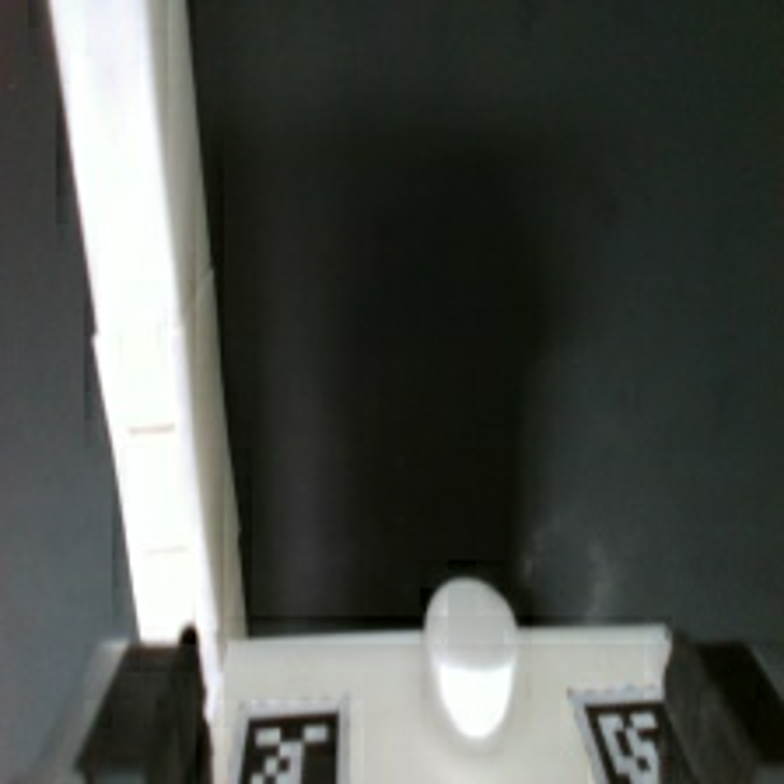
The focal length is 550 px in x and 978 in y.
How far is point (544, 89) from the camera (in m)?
0.158
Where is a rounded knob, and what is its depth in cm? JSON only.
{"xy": [474, 659], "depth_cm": 10.7}
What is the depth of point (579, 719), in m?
0.122
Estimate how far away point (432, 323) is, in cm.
17.1
